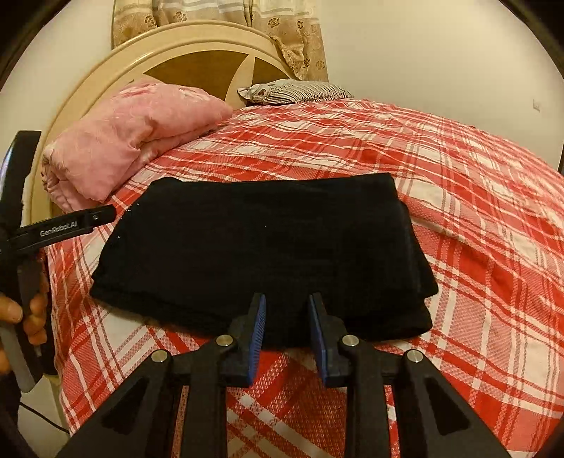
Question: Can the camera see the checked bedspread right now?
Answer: Yes.

